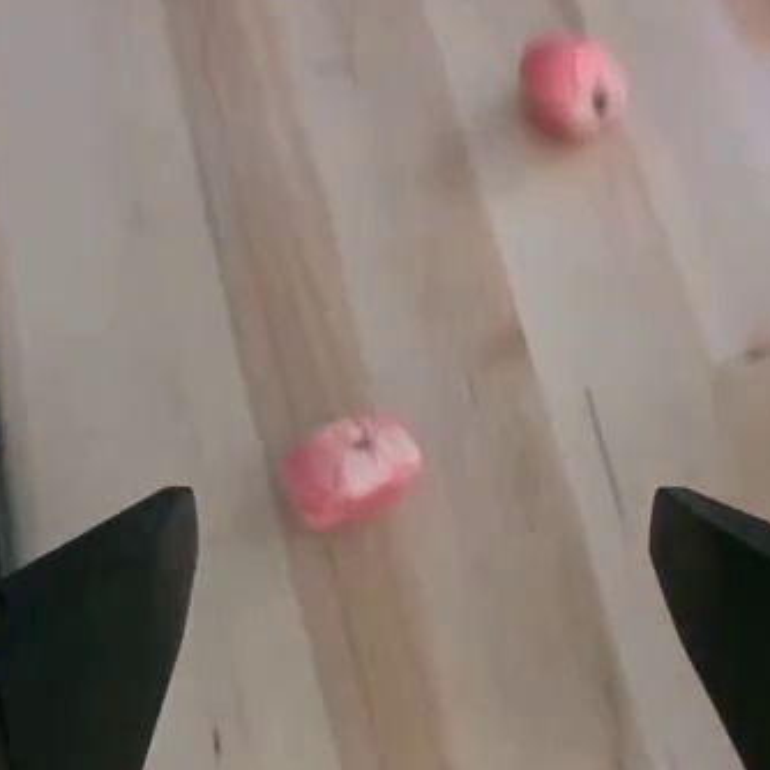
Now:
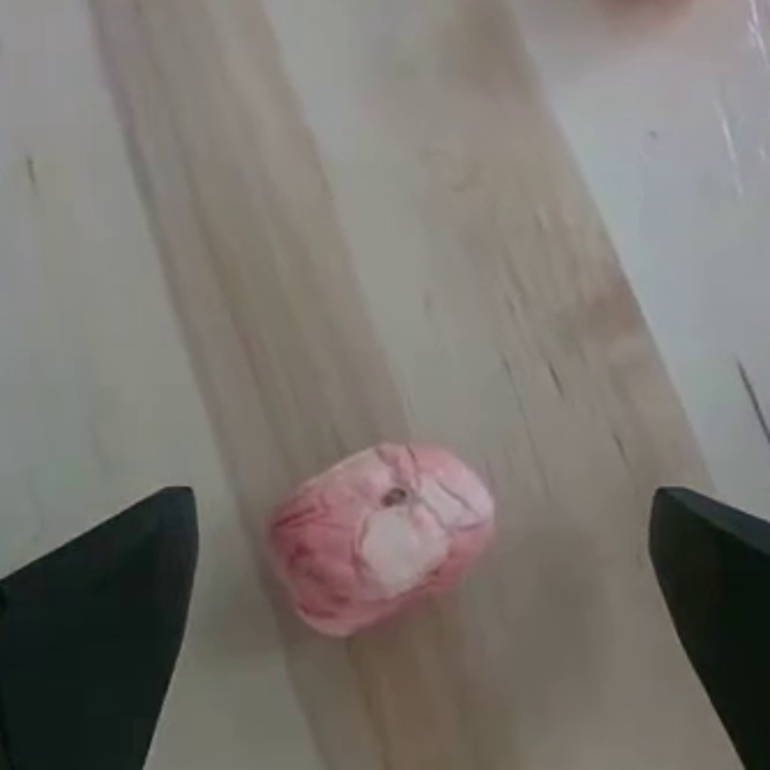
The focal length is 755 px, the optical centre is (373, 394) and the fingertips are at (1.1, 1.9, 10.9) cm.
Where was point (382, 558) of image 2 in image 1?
[351, 482]
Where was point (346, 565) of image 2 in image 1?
[328, 485]
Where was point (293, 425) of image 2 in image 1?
[299, 401]
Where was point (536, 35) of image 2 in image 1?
[483, 164]
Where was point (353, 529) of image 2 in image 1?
[334, 463]
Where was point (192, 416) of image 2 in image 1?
[235, 387]
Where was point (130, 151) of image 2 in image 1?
[206, 209]
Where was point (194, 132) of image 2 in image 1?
[251, 202]
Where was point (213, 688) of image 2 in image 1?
[234, 561]
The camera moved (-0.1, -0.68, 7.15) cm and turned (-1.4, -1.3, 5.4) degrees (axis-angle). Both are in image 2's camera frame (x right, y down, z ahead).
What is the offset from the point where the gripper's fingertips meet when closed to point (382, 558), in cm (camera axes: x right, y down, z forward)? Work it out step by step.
Match in image 1: (351, 482)
Lens distortion: small
With the camera's turn undone = (351, 482) rotated by (1.4, 1.3, -5.4) degrees = (376, 464)
Parallax in y = 464 - 558 = -94 px
Pixels from centre = 464 - 394 = 70 px
Depth = (focal length * move down - pixels from centre * move ahead) / parallax = (755 * (-0.68) - 70 * 7.15) / (-94) = (-513.4 - 500.5) / (-94) = -1013.9 / (-94) = 10.8 cm
Right of the camera = (x - centre x) * depth / focal length = (382 - 373) * 10.8 / 755 = 0.1 cm
Down from the camera = (y - centre y) * depth / focal length = (558 - 394) * 10.8 / 755 = 2.3 cm
Offset = (right, down, depth) - fingertips = (0.1, 2.3, 10.8) - (1.1, 1.9, 10.9) = (-1.0, 0.4, -0.1) cm
Is that point where the fingertips would close? yes
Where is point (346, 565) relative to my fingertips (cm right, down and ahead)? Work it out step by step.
Match in image 1: (328, 485)
Lens distortion: small
With the camera's turn undone = (328, 485) rotated by (1.4, 1.3, -5.4) degrees = (353, 469)
Parallax in y = 469 - 565 = -96 px
Pixels from centre = 469 - 394 = 75 px
Depth = (focal length * move down - pixels from centre * move ahead) / parallax = (755 * (-0.68) - 75 * 7.15) / (-96) = (-513.4 - 536.25) / (-96) = -1049.65 / (-96) = 10.9 cm
Right of the camera = (x - centre x) * depth / focal length = (346 - 373) * 10.9 / 755 = -0.4 cm
Down from the camera = (y - centre y) * depth / focal length = (565 - 394) * 10.9 / 755 = 2.5 cm
Offset = (right, down, depth) - fingertips = (-0.4, 2.5, 10.9) - (1.1, 1.9, 10.9) = (-1.5, 0.6, 0.0) cm
Is that point where the fingertips would close? yes
